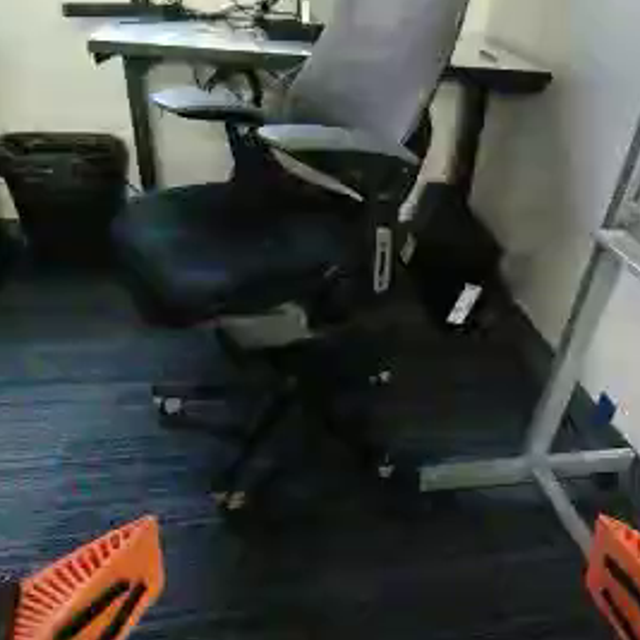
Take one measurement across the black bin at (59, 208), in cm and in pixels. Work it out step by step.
Actual size ≈ 44.9 cm
Edge pixels: (59, 133), (59, 267)
Size in the image = 267 - 133 = 134 px
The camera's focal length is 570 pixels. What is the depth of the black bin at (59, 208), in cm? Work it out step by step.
Distance = focal length · actual size / size in the image = 570 · 44.9 / 134 = 191.0 cm
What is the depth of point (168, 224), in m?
1.118
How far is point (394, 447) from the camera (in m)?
1.483
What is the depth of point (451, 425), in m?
1.581
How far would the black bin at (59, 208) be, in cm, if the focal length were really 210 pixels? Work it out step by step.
Distance = focal length · actual size / size in the image = 210 · 44.9 / 134 = 70.4 cm
